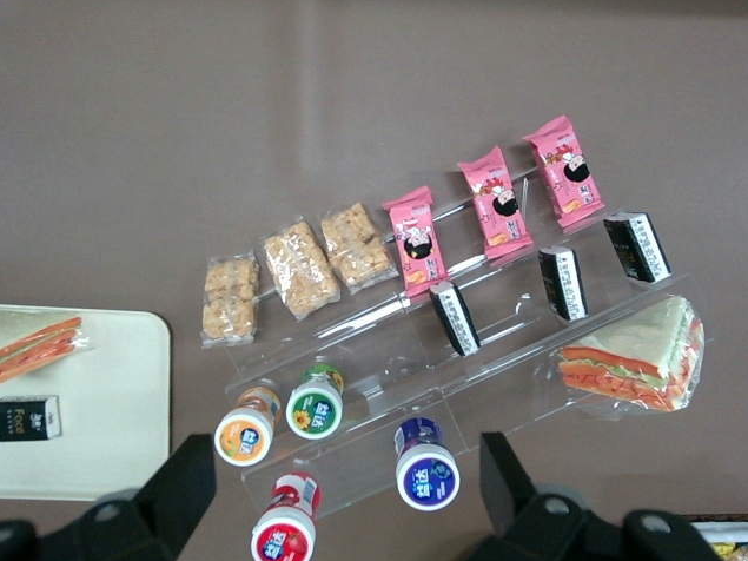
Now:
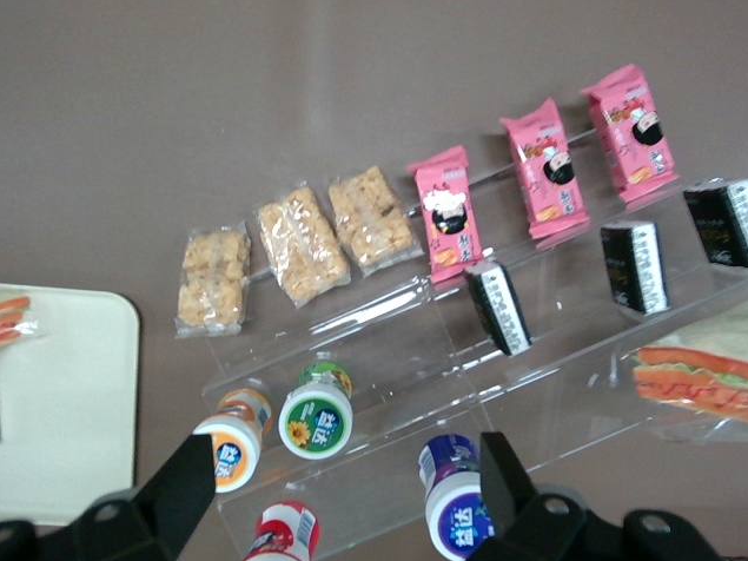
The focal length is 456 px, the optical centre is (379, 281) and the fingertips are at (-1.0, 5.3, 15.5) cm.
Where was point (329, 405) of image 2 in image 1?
[324, 398]
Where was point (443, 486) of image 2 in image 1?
[408, 454]
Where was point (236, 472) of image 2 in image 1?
[255, 450]
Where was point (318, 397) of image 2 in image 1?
[316, 392]
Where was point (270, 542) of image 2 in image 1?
[282, 500]
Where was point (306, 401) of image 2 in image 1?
[306, 395]
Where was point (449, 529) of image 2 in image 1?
[412, 485]
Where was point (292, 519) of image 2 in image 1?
[299, 484]
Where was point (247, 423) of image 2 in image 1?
[262, 413]
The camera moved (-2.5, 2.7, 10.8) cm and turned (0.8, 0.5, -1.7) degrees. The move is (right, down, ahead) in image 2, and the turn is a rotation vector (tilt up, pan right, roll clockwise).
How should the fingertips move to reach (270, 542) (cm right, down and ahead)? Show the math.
Match in image 1: (282, 500)
Lens distortion: small
With the camera's turn undone = (282, 500) rotated by (-0.8, -0.5, 1.7) degrees = (271, 505)
Shift in y = 505 - 542 = -37 px
Pixels from centre = 505 - 281 = 224 px
Depth = (focal length * move down - pixels from centre * move ahead) / shift = (456 * 2.7 - 224 * 10.8) / (-37) = (1231.2 - 2419.2) / (-37) = -1188 / (-37) = 32.1 cm
Right of the camera: about -7.8 cm
Down from the camera: about 18.6 cm
Offset = (right, down, depth) - fingertips = (-7.8, 18.6, 32.1) - (-1.0, 5.3, 15.5) = (-6.8, 13.3, 16.6) cm
Between the fingers? no
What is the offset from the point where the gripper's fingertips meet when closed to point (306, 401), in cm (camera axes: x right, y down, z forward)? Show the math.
Match in image 1: (306, 395)
Lens distortion: small
With the camera's turn undone = (306, 395) rotated by (-0.8, -0.5, 1.7) degrees = (298, 400)
Shift in x = 298 - 306 = -8 px, too small to triangulate
Depth: about 33.8 cm
Right of the camera = (x - centre x) * depth / focal length = (306 - 379) * 33.8 / 456 = -5.4 cm
Down from the camera = (y - centre y) * depth / focal length = (401 - 281) * 33.8 / 456 = 8.9 cm
Offset = (right, down, depth) - fingertips = (-5.4, 8.9, 33.8) - (-1.0, 5.3, 15.5) = (-4.4, 3.6, 18.3) cm
Between the fingers? no
